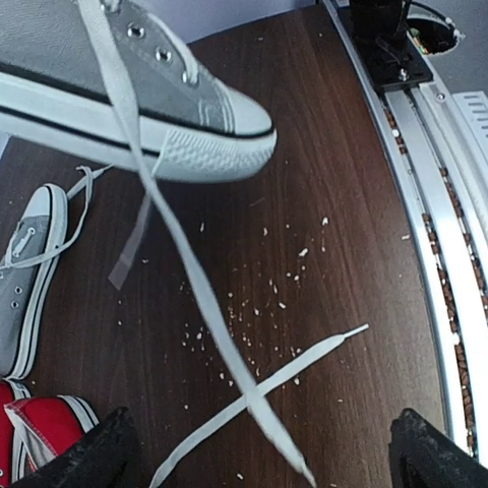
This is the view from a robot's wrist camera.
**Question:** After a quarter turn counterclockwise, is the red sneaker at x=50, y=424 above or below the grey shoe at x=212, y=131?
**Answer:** Below.

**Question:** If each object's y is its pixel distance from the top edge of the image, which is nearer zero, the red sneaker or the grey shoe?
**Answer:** The grey shoe.

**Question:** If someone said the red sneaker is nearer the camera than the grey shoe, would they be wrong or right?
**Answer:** Wrong.

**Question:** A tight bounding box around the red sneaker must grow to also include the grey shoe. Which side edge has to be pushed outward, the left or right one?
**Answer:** Right.

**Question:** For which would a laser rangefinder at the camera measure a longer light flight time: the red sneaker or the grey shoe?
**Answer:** The red sneaker.

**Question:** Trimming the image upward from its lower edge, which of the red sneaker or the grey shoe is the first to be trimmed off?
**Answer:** The red sneaker.

